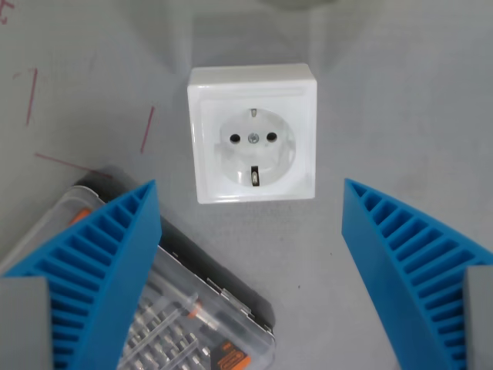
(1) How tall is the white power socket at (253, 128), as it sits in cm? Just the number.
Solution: 4.9
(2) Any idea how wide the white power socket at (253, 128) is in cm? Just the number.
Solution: 5.9
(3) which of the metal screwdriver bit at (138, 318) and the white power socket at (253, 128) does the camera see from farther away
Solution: metal screwdriver bit
